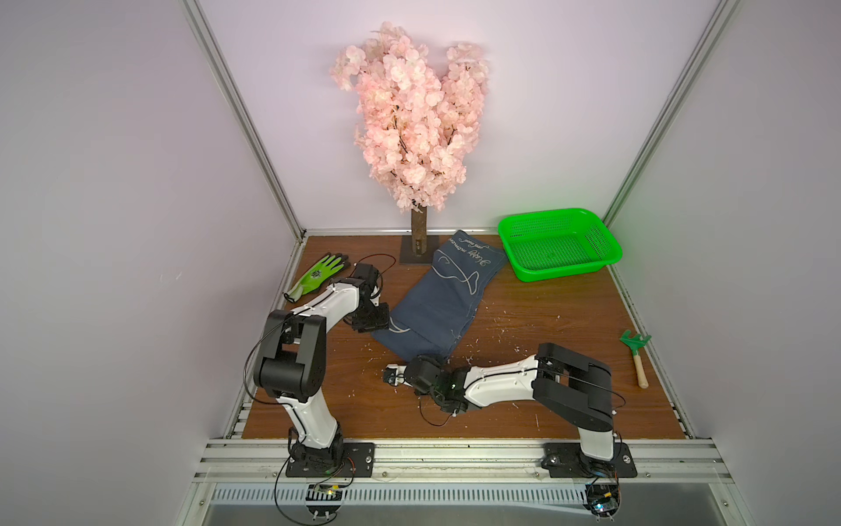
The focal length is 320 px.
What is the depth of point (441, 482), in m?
0.728
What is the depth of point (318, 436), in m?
0.610
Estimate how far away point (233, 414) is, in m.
0.873
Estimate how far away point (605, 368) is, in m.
0.506
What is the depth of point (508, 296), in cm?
104.4
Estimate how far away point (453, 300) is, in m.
1.034
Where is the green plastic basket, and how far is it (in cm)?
(555, 244), 119.0 cm
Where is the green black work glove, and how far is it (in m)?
(326, 267), 1.115 m
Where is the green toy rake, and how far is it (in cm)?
(631, 340), 94.0 cm
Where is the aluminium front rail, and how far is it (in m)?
(511, 462), 0.760 m
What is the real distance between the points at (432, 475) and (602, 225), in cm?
96.9
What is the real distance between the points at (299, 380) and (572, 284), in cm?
91.3
